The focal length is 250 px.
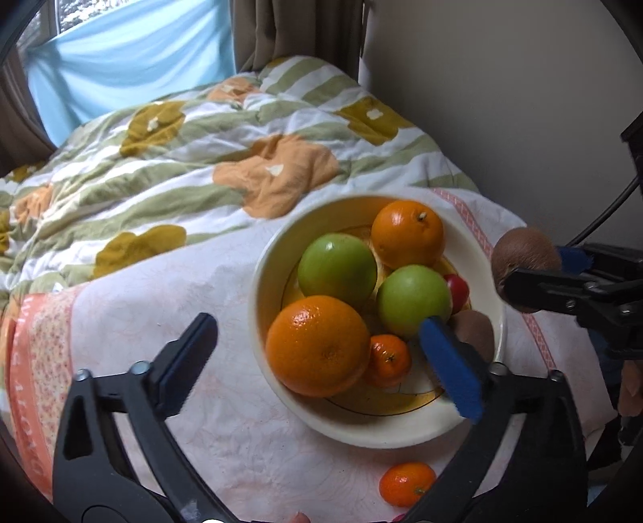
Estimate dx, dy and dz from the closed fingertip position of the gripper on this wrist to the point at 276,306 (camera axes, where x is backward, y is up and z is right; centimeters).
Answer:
(-4.0, -0.8, -3.1)

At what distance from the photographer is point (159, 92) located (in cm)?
84.6

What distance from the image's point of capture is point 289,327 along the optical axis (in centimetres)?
11.8

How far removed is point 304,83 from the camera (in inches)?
28.99

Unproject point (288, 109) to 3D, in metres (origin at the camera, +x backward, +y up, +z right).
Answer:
(-0.599, 0.373, -0.086)

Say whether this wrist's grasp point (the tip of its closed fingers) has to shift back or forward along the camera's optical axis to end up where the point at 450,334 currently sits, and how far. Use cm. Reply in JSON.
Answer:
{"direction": "back", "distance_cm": 4.3}

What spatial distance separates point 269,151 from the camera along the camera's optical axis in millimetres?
563

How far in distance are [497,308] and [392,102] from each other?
1061 mm

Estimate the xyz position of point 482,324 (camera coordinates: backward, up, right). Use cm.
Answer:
(-14.0, -5.5, 11.3)

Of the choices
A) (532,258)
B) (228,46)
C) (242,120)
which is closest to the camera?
(532,258)

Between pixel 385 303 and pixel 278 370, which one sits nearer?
pixel 278 370

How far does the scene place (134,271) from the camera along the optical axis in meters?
0.199

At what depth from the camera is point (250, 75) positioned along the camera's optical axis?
82.8 centimetres

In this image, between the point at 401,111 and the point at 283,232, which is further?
the point at 401,111

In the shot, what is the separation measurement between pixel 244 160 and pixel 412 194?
1.412ft

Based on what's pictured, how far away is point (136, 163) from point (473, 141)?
1.022 m

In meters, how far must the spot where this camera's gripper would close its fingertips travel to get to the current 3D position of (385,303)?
0.046

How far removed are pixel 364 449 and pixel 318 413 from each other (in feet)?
0.184

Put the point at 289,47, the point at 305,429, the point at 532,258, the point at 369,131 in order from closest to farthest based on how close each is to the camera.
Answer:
the point at 532,258
the point at 305,429
the point at 369,131
the point at 289,47

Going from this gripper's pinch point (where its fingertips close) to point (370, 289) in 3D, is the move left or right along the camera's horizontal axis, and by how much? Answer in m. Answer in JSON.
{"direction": "right", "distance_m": 0.033}

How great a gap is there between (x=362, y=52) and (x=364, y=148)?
803mm

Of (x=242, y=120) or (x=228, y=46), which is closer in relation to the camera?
(x=242, y=120)

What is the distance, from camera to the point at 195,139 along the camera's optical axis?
21.02 inches

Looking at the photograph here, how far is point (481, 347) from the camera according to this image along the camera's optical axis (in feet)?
0.423

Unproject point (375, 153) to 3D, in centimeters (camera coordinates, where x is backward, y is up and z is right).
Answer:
(-57.3, 22.9, 13.8)

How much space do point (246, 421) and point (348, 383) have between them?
83 millimetres

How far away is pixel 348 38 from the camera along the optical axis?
863 millimetres
